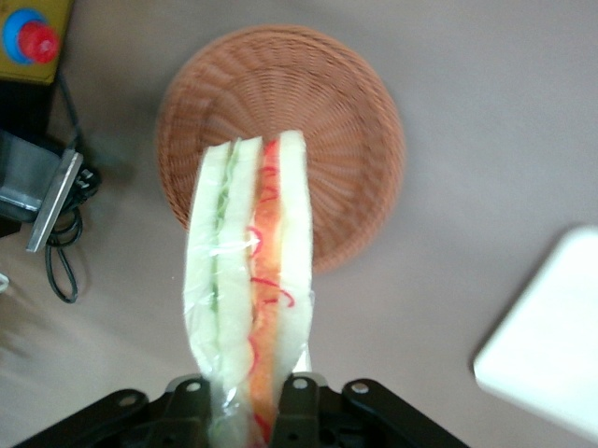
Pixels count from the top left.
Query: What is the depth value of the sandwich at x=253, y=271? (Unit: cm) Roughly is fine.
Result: 14
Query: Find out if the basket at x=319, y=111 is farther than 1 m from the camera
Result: no
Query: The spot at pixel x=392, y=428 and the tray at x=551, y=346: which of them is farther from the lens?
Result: tray at x=551, y=346
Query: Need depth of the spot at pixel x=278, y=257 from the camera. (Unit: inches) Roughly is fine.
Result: 6
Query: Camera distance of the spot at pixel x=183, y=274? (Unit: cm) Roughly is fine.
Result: 54
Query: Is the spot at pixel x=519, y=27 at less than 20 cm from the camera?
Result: no
